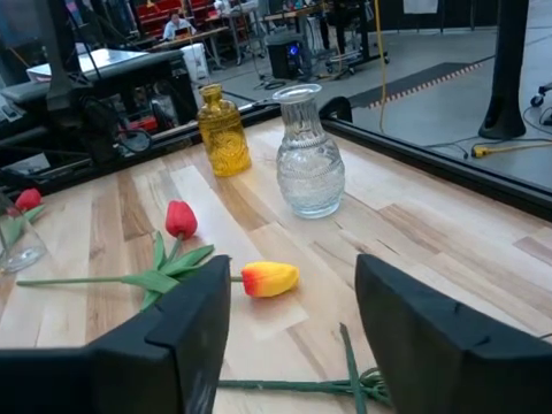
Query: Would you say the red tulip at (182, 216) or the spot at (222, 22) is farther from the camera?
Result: the spot at (222, 22)
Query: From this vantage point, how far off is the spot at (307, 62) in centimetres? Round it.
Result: 484 centimetres
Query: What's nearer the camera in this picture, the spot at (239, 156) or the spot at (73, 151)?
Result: the spot at (239, 156)
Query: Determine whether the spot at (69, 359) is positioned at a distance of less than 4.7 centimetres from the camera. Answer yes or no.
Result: yes
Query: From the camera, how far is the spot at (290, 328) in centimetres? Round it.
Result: 28 centimetres
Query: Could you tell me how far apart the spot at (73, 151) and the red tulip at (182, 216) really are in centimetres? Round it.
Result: 67 centimetres
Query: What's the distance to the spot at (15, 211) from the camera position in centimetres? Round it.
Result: 42 centimetres
